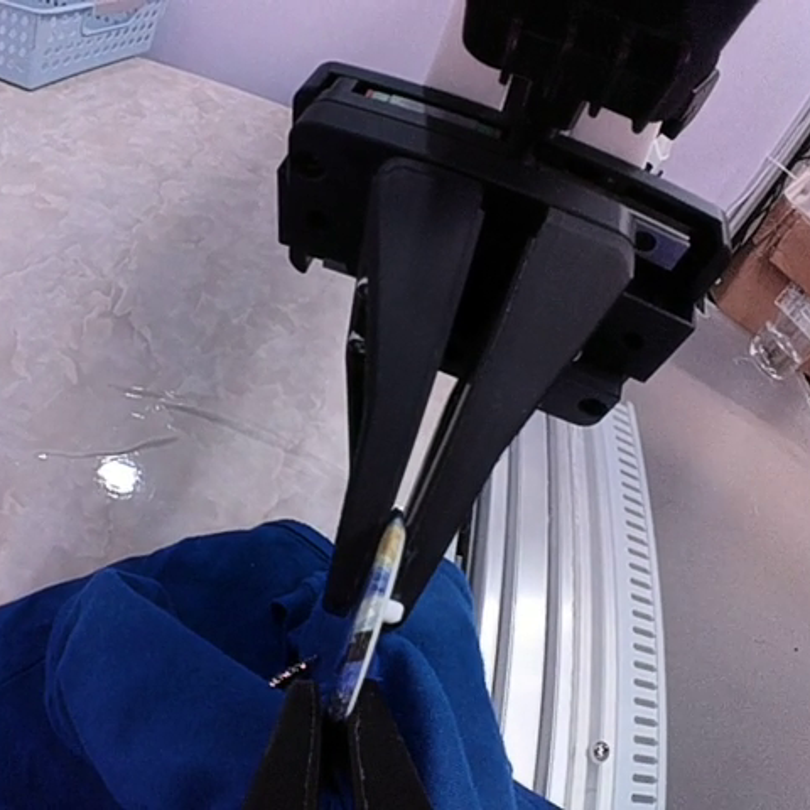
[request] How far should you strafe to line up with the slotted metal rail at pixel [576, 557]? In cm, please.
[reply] right 14.3
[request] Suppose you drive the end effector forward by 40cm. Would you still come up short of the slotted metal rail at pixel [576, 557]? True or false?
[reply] False.
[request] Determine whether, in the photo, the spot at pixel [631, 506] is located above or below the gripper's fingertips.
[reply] Above.
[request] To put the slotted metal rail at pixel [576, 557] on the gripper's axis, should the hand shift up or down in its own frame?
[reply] down
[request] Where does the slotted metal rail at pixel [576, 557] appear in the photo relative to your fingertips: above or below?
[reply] Above.
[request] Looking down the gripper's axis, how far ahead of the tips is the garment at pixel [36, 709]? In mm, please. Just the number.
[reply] 49
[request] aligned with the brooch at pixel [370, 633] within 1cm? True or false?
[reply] False.
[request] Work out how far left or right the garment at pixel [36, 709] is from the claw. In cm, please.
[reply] left 10.1
